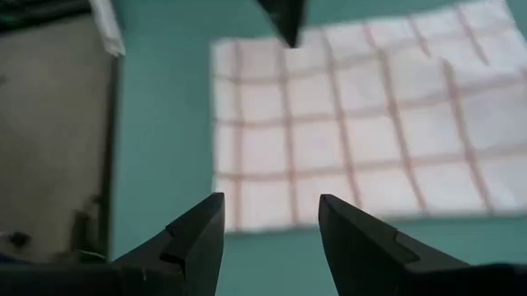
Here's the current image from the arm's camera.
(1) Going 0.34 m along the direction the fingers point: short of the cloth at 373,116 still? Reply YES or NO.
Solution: NO.
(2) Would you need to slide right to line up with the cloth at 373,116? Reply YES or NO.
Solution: YES.
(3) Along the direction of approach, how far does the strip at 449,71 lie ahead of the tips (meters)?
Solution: 0.234
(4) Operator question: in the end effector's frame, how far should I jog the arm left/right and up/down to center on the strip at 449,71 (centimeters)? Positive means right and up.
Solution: (+21.7, +3.2)
